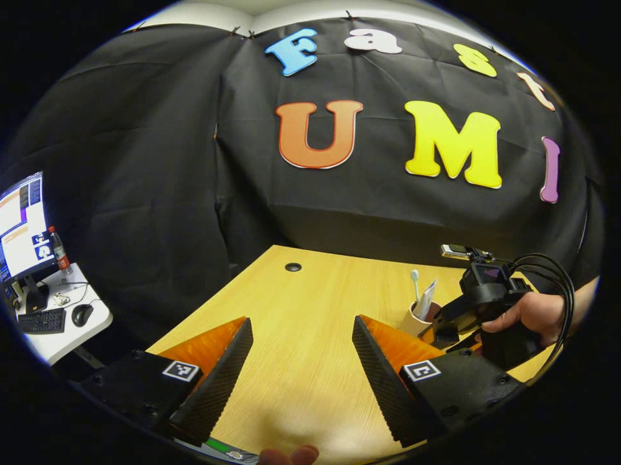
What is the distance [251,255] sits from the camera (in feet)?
2.57

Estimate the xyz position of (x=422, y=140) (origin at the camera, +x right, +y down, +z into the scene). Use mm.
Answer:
(336, -319, 502)

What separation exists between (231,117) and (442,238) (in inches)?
33.56

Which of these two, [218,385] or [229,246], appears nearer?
[218,385]

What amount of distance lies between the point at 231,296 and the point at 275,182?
0.43 metres

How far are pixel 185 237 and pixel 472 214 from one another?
973mm

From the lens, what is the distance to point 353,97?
51.4 cm

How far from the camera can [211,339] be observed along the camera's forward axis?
0.326 ft

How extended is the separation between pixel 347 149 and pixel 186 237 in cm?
62.4

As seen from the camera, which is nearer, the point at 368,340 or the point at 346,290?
the point at 368,340

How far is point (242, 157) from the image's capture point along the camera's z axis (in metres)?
0.63

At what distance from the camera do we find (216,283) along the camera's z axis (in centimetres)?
77.2

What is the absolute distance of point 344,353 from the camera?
1.055 ft

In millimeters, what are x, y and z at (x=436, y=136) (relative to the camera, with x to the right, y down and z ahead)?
(384, -336, 481)

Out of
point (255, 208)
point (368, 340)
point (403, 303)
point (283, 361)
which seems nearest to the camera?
point (368, 340)

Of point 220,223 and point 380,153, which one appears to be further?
point 220,223

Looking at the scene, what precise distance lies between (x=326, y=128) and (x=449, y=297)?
2.215 ft

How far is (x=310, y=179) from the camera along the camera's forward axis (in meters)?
0.63

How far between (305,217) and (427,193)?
0.40 meters

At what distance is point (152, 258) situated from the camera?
1.748 ft

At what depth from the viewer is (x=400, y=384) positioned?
5.8 centimetres

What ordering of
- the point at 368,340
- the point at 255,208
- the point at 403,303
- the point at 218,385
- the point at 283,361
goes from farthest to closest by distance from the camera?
the point at 255,208 → the point at 403,303 → the point at 283,361 → the point at 368,340 → the point at 218,385

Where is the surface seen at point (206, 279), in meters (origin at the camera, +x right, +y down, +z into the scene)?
(-0.416, 0.212, 0.730)
